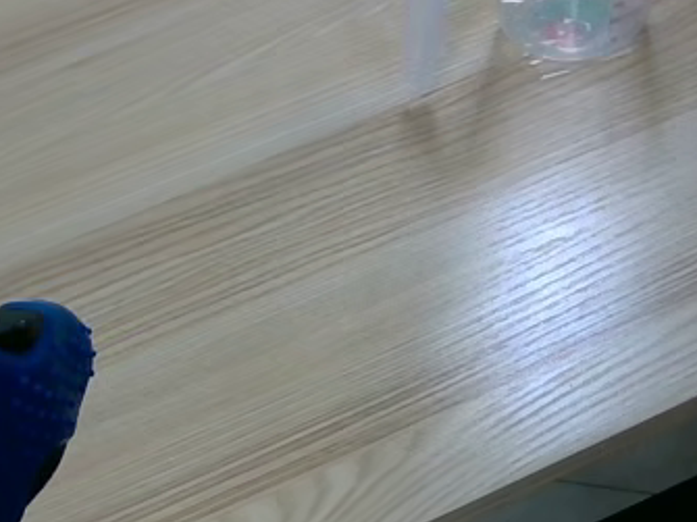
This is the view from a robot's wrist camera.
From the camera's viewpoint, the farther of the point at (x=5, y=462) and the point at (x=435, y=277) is the point at (x=435, y=277).
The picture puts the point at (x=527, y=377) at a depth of 30.9 centimetres.
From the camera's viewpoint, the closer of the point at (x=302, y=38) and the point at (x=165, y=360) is the point at (x=165, y=360).
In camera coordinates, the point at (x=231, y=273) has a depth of 36.5 centimetres.
